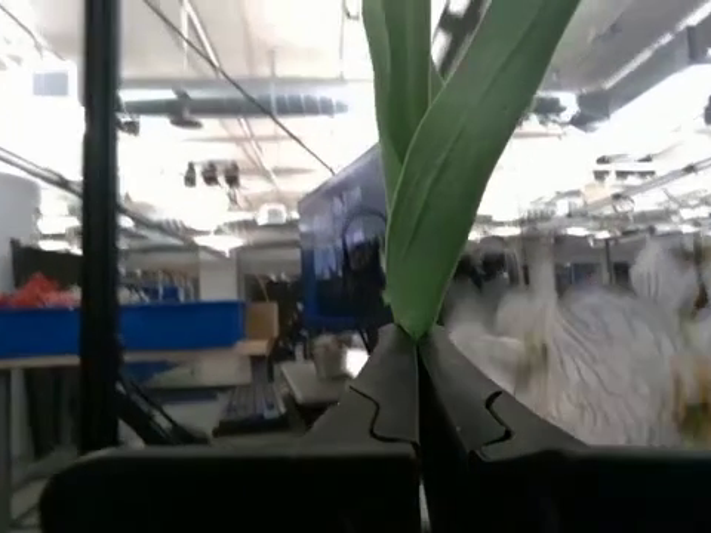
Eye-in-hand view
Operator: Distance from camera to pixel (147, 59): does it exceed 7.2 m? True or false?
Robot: False
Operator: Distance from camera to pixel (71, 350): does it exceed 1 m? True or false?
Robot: True
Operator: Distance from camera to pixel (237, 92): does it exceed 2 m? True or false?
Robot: True
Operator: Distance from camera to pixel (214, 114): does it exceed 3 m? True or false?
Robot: True
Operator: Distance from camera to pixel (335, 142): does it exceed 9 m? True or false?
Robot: False
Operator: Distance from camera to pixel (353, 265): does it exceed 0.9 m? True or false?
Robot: True
